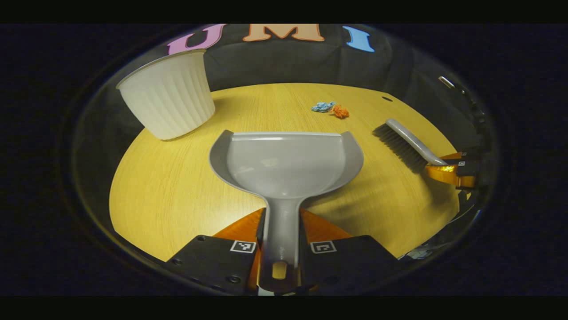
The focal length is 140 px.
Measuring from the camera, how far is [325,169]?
0.585 ft

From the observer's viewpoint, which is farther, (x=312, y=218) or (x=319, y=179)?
(x=319, y=179)

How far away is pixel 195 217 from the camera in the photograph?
0.135 metres

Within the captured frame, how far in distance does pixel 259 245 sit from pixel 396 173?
0.226 m

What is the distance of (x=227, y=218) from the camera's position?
13.9cm

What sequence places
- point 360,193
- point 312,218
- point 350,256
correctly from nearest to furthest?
point 350,256, point 312,218, point 360,193

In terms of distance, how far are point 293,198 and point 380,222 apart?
118 mm

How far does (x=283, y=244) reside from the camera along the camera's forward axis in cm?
9.9

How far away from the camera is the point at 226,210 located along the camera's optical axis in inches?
5.74

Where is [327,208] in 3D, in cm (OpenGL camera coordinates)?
(5.0, -6.1, -14.7)

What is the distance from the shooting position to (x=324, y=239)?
8.1 centimetres

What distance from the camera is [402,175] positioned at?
17.1 centimetres

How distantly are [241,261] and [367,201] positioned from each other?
0.160 m

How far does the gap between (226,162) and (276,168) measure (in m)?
0.068

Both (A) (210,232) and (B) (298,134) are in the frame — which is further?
(B) (298,134)

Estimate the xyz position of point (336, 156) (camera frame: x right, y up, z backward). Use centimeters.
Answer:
(7.5, 0.8, -18.9)

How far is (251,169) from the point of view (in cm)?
17.9

